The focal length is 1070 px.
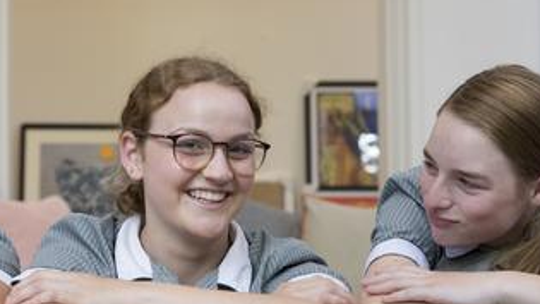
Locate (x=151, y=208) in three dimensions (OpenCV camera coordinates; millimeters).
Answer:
(-195, 93, 1757)

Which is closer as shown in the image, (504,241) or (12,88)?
(504,241)

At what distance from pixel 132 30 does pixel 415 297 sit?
15.4 ft

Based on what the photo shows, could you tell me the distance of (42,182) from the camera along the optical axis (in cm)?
574

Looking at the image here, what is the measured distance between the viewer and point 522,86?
1.77m

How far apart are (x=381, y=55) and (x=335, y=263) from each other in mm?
1087

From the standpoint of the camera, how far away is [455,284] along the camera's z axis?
1483mm

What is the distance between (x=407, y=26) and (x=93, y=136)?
225 centimetres

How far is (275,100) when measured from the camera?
20.0 ft

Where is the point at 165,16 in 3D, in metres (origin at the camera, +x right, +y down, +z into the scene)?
(-0.59, -0.76, 6.04)

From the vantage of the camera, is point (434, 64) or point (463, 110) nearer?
point (463, 110)

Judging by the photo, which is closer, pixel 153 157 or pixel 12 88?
pixel 153 157

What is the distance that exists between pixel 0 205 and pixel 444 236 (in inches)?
75.6

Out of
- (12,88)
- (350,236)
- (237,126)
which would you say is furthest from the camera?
(12,88)

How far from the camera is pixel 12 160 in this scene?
19.0ft

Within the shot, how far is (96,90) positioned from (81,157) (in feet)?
1.39

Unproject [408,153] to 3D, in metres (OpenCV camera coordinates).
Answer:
(0.54, 0.01, 4.24)

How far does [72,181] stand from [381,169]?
179 centimetres

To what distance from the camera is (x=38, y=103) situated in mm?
5937

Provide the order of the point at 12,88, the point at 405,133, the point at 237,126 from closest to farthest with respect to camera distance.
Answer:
the point at 237,126
the point at 405,133
the point at 12,88

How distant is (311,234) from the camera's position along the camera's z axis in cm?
372

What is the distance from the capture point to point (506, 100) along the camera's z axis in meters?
1.75

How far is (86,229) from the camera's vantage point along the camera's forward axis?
5.85 feet
